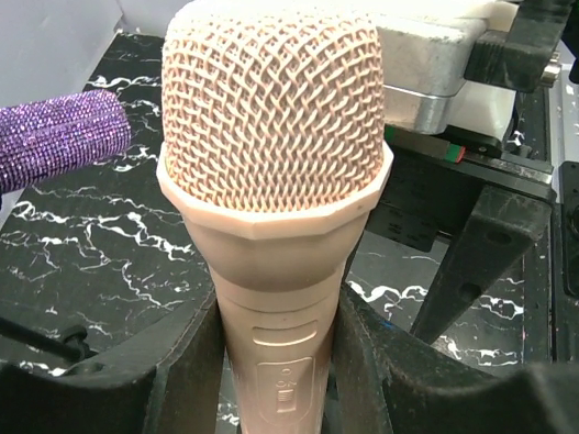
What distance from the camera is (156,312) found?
0.531 m

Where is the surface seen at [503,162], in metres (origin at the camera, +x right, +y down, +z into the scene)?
(0.072, -0.018, 0.145)

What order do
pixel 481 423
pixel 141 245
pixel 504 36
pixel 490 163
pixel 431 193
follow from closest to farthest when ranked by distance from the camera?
pixel 481 423 → pixel 504 36 → pixel 490 163 → pixel 431 193 → pixel 141 245

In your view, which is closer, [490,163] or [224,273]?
[224,273]

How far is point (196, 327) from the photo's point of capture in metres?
0.096

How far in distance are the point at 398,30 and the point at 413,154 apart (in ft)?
0.200

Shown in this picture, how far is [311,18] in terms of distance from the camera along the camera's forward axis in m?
0.074

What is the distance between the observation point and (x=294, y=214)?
0.080m

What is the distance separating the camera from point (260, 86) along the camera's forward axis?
0.240ft

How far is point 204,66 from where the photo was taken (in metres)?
0.074

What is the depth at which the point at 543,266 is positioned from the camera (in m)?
0.544

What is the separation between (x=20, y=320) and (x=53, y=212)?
158mm

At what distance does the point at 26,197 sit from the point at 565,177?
767 mm

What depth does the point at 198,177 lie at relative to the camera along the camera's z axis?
8.2 centimetres

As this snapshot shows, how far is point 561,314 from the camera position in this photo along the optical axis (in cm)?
51.0

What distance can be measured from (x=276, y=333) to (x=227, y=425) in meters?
0.412

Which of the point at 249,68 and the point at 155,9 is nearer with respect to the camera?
the point at 249,68

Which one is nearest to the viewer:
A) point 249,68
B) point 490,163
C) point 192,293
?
point 249,68

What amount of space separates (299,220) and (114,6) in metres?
0.866

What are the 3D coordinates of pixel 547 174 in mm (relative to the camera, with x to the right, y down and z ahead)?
(85, -14, 142)

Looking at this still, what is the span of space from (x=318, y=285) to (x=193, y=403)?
37mm

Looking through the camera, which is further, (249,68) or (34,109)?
(34,109)

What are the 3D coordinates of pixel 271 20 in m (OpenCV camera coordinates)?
(-0.003, -0.033, 0.073)
